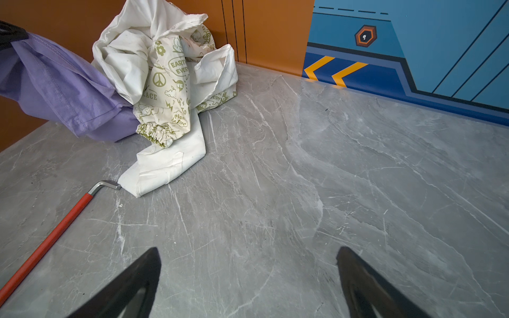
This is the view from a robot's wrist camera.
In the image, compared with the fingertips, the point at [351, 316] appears lower.
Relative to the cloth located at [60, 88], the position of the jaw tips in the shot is lower.
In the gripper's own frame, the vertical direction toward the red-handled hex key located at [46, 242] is down.
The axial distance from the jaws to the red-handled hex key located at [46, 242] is 14.6 centimeters.
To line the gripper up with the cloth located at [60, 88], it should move 32.6 centimeters left and 4.2 centimeters up.
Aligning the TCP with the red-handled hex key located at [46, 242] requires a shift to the left.
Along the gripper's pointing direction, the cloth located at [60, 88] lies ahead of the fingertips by 27.0 centimeters.
